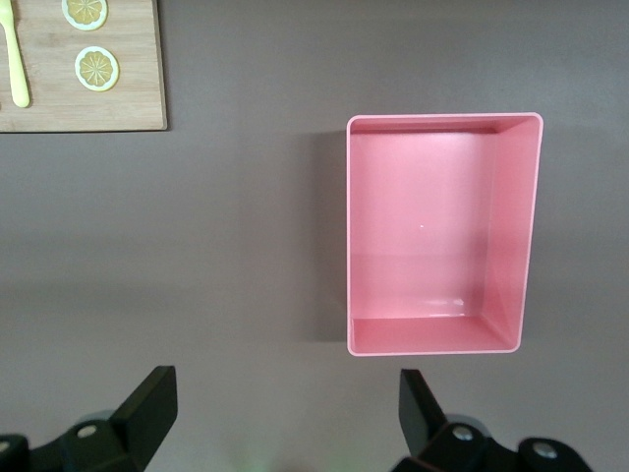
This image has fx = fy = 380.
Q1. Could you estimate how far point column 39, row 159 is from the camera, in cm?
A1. 56.7 cm.

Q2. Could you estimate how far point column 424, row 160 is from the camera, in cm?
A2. 56.8 cm.

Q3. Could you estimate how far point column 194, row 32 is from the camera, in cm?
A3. 53.0 cm.

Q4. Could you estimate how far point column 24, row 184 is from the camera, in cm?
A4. 57.4 cm.

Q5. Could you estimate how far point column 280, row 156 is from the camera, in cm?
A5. 56.7 cm.

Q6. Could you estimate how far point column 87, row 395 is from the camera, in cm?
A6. 65.3 cm.

